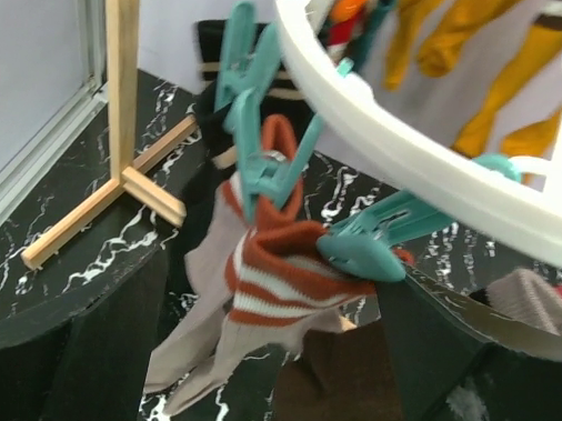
(1) I need to know which of the spot at (x=473, y=342) and the spot at (x=494, y=139) is farther from the camera.
Solution: spot at (x=494, y=139)
(2) distance camera the spot at (x=27, y=91)
Give it in cm. Leave out the unit.
Solution: 49.4
(3) From this vantage point, how far off is the spot at (x=317, y=207)? Give it in cm. Leave out the unit.
Solution: 59.3
